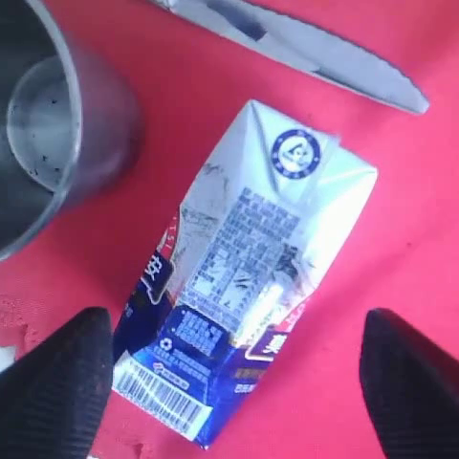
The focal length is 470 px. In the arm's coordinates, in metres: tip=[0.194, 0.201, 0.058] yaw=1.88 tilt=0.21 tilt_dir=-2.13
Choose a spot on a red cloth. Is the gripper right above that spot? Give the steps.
Red cloth: at (444, 248)
Going straight down, the gripper lands at: (248, 313)
Gap right in the image ≈ 0.068 m
Gap up in the image ≈ 0.011 m
Image right, in the arm's axes = (cos(yaw), sin(yaw)) = (cos(1.88), sin(1.88)) = (-0.304, 0.953)
Image up, in the arm's axes = (-sin(yaw), cos(yaw)) = (-0.953, -0.304)
Move = gap right × image right + gap up × image up = 0.068 × (-0.304, 0.953) + 0.011 × (-0.953, -0.304) = (-0.031, 0.061) m
Goal = tip + move = (0.194, 0.201) + (-0.031, 0.061) = (0.163, 0.262) m
Distance to move = √((-0.031)² + 0.061²) = 0.068 m
Lined up (within 0.02 m)? 0.068 ≥ 0.02, so no
